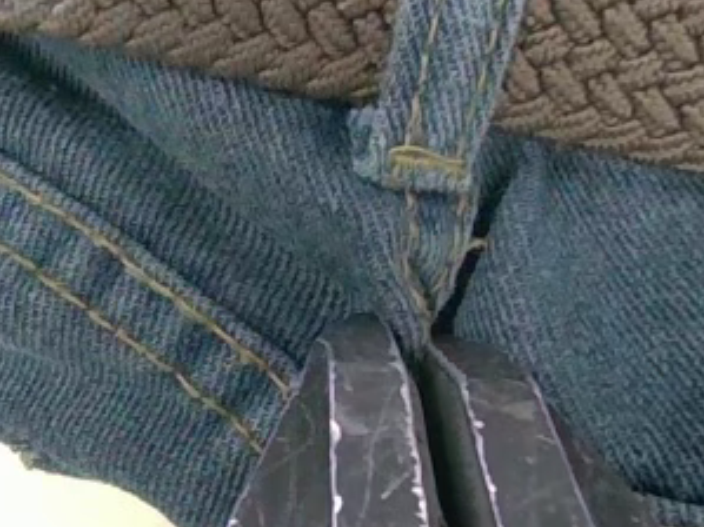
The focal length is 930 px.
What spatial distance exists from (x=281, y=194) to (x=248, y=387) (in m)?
0.022

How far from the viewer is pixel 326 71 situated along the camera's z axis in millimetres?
94

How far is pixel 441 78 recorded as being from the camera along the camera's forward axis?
9.0 centimetres

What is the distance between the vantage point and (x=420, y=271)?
9.5 cm

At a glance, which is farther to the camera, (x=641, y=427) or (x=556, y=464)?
(x=641, y=427)

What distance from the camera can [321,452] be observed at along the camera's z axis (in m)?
0.070

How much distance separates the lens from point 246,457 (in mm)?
104

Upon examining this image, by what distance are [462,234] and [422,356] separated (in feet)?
0.045

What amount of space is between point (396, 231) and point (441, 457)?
1.02 inches

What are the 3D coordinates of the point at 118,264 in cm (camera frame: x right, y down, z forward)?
(-2.6, 0.0, 10.4)

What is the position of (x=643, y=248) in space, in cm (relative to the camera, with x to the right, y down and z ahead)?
(3.1, -0.2, 9.9)

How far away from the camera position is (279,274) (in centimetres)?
10.4

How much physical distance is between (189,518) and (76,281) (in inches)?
1.21

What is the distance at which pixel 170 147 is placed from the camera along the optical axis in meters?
0.101

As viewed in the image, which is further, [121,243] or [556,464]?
[121,243]

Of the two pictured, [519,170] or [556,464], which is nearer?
[556,464]

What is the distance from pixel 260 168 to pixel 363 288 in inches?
0.66

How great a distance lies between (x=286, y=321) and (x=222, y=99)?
0.025 meters

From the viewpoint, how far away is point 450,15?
0.089 m

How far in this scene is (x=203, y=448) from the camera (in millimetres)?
106

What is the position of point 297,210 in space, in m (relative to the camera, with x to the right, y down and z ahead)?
(-0.006, -0.006, 0.097)
